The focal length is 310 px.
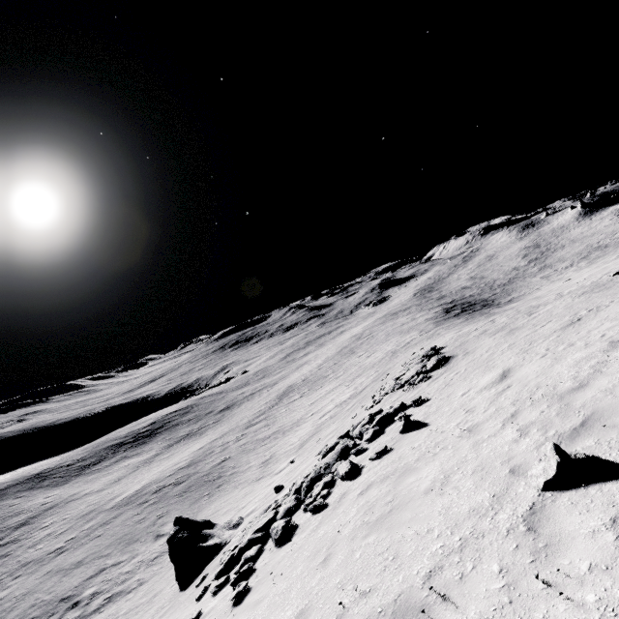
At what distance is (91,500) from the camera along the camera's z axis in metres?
33.9

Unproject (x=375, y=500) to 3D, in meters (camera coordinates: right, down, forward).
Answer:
(1.63, 4.70, 7.62)

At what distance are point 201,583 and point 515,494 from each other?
12.2m

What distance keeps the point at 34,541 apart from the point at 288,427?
25082 mm

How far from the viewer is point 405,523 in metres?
5.98

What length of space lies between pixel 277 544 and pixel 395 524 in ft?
16.5

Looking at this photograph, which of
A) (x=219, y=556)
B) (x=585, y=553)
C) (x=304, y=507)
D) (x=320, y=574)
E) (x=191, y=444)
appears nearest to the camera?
(x=585, y=553)

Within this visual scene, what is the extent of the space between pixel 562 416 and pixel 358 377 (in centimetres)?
2913

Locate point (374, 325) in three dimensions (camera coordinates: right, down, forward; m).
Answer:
(15.11, 3.69, 71.62)

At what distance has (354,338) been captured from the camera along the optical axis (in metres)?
65.8

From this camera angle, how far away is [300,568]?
708 cm

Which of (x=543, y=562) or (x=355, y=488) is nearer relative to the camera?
(x=543, y=562)

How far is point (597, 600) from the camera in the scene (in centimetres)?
298

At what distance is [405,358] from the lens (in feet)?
98.2

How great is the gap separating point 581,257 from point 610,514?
70.6 metres

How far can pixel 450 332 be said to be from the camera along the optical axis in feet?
98.0

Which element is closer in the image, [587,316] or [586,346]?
[586,346]

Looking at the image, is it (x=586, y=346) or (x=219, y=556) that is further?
(x=219, y=556)

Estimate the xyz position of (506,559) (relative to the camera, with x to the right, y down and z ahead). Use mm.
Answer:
(2523, 3204, 3967)

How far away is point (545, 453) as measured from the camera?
4914 millimetres

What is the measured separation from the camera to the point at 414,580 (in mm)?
4527

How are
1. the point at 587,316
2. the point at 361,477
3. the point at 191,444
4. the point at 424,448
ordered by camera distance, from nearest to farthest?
the point at 424,448, the point at 361,477, the point at 587,316, the point at 191,444

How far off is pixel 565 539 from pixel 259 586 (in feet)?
23.4
